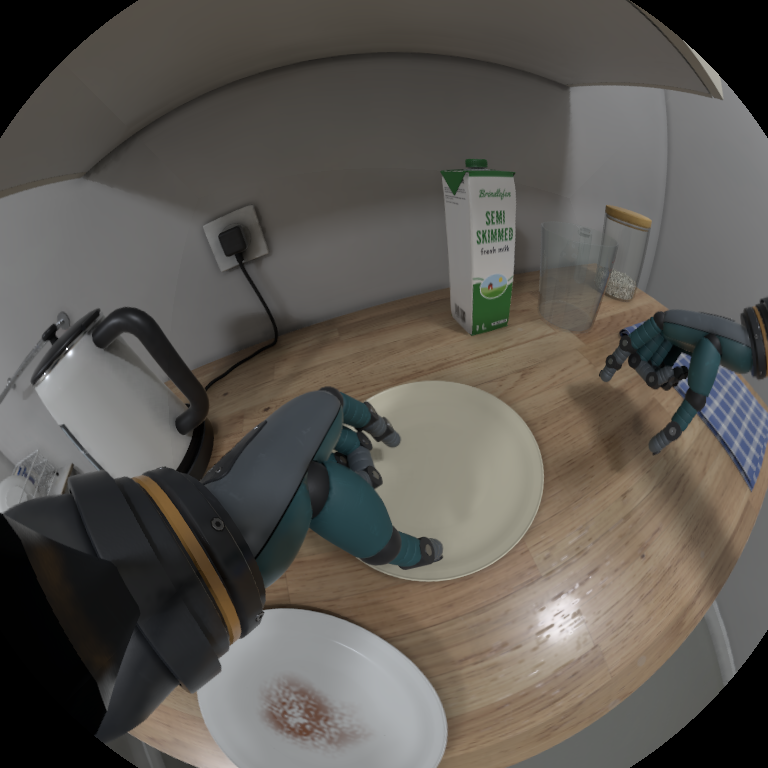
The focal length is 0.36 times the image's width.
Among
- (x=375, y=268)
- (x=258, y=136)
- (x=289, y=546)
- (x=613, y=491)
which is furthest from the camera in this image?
(x=375, y=268)

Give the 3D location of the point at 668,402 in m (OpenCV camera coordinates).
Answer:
(0.373, 0.024, 0.221)

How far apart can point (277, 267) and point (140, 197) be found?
27.3cm

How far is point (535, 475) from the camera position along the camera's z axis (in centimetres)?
19.8

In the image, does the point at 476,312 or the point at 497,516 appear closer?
the point at 497,516

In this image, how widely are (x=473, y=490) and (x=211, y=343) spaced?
0.479 metres

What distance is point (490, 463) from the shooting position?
0.228m

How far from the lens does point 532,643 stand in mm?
114

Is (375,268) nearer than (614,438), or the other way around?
(614,438)

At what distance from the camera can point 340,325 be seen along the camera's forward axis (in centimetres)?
44.8

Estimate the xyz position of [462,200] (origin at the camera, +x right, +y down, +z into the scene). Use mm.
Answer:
(88, -207, 253)

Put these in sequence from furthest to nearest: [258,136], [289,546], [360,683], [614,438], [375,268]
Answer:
[375,268], [258,136], [614,438], [360,683], [289,546]

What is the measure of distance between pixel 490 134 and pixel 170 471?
1.845 ft

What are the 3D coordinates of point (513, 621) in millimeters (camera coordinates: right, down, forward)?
(95, 175, 132)

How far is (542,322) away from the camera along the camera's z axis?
0.372 meters

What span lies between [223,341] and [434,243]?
415 millimetres

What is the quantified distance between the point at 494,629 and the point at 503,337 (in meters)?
0.346

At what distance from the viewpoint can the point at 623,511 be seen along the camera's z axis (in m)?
0.163

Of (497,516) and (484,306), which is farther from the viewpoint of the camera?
(484,306)

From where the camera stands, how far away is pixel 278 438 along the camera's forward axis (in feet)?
0.304

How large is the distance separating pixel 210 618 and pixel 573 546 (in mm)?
244

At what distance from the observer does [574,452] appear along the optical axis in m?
0.220

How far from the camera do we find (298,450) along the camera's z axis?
93mm
